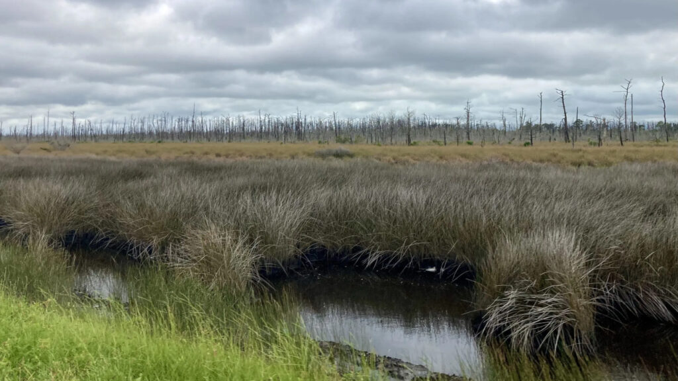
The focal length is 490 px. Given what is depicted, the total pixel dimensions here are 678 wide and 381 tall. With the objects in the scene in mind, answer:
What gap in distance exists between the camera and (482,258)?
6961mm

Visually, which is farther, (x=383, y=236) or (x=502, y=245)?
(x=383, y=236)

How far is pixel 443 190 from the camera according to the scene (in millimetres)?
10516

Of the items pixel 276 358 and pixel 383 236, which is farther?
pixel 383 236

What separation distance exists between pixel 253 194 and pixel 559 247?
7.26 meters

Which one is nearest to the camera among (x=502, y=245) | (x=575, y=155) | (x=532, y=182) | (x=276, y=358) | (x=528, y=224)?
(x=276, y=358)

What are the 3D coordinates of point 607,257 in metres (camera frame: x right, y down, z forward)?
(3.34, 0.84, 6.14)

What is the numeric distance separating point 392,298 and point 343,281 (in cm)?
113

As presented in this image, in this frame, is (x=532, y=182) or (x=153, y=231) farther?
(x=532, y=182)

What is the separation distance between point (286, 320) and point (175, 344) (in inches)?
69.0

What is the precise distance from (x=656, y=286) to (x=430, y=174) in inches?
364

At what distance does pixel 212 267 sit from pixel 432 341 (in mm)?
3112

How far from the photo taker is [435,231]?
27.7 feet

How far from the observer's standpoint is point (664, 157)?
28.6 metres

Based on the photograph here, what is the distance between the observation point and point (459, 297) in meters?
7.14

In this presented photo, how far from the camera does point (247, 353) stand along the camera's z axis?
13.7 feet

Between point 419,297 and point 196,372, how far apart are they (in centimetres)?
427

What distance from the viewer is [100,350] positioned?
380 cm

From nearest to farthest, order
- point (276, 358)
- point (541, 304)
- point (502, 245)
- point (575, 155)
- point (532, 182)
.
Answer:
point (276, 358)
point (541, 304)
point (502, 245)
point (532, 182)
point (575, 155)

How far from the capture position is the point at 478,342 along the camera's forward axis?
5488 millimetres

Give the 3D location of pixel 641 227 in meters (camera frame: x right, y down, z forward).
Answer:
(4.27, 0.52, 6.98)

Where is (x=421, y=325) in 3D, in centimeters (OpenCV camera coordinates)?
(102, 168, 614)

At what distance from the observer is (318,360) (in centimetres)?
404
